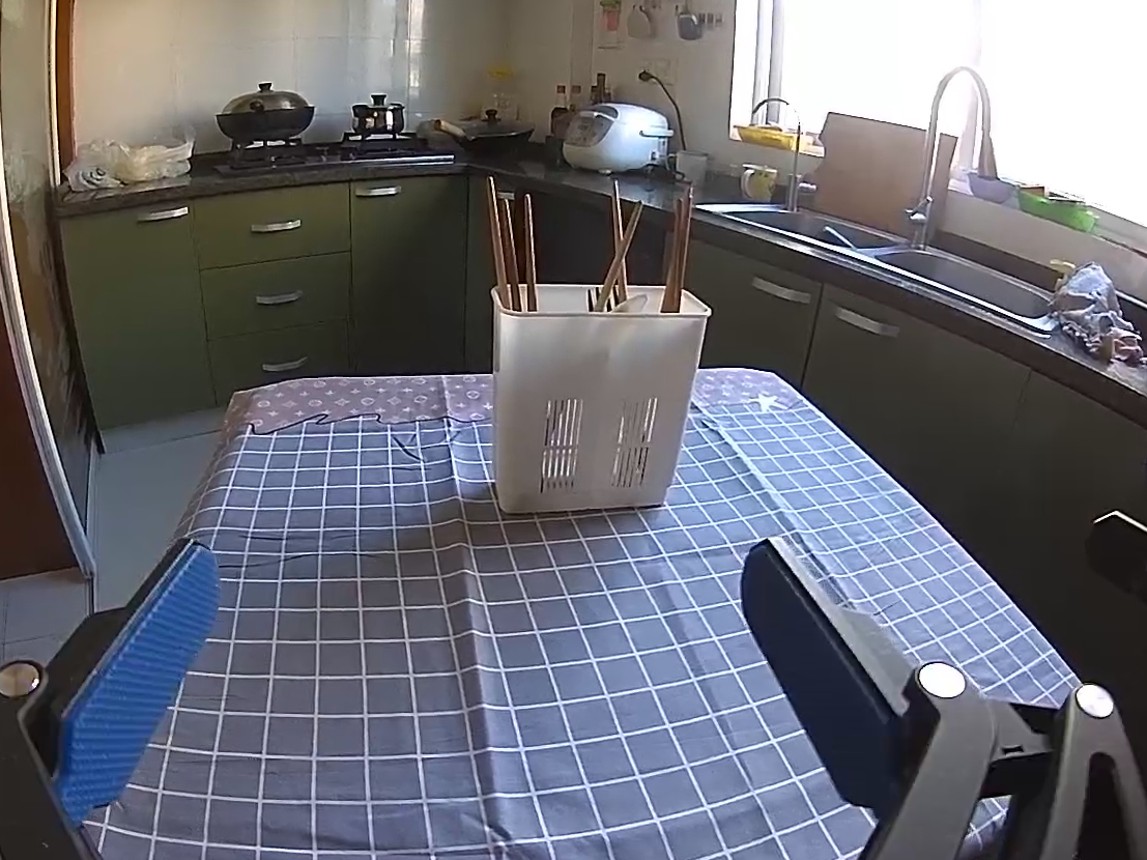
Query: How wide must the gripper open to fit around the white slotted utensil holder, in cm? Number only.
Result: 13.8
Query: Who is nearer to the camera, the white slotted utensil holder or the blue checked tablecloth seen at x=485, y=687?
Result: blue checked tablecloth
